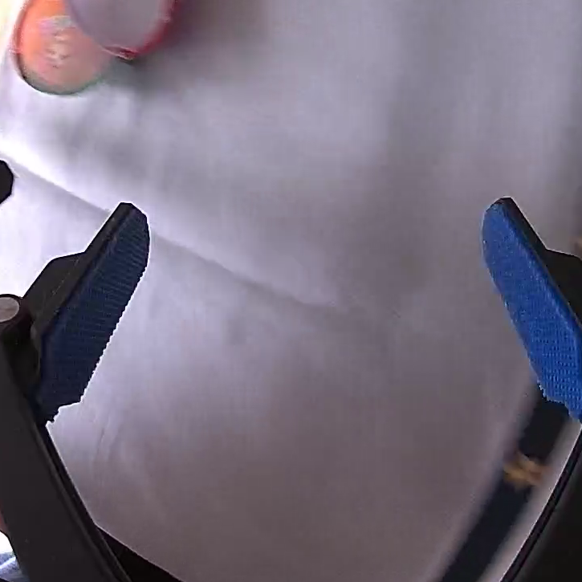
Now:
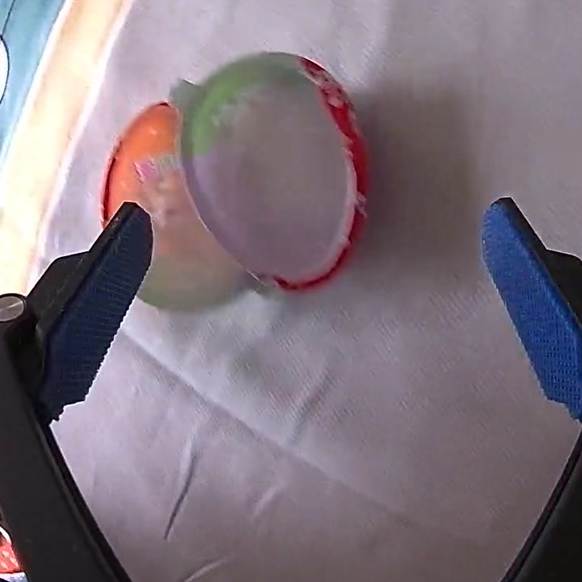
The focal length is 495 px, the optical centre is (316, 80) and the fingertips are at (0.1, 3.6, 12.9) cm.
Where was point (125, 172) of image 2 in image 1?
[31, 29]
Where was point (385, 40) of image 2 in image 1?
out of view
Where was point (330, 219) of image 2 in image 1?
[154, 6]
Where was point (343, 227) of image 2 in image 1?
[162, 7]
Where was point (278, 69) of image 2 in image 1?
out of view
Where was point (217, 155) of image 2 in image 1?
out of view
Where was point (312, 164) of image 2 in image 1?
out of view
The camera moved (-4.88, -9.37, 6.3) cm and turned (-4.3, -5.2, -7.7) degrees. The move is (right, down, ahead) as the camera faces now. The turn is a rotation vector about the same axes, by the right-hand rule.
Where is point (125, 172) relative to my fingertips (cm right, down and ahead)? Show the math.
In image 1: (31, 29)
Lens distortion: too large to triangulate
Depth ≈ 15.8 cm
Right of the camera ≈ -6.5 cm
Down from the camera ≈ 3.1 cm
Offset = (right, down, depth) - fingertips = (-6.5, 3.1, 15.8) - (0.1, 3.6, 12.9) = (-6.6, -0.5, 2.9) cm
Would closing now pinch that exact spot? no
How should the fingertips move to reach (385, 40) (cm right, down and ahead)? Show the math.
In image 1: out of view, so can't triangulate
Depth ≈ 16.2 cm
Right of the camera = (x - centre x) * depth / focal length = (385 - 316) * 16.2 / 495 = 2.3 cm
Down from the camera = (y - centre y) * depth / focal length = (40 - 80) * 16.2 / 495 = -1.3 cm
Offset = (right, down, depth) - fingertips = (2.3, -1.3, 16.2) - (0.1, 3.6, 12.9) = (2.2, -4.9, 3.3) cm
Would closing now pinch that exact spot? no
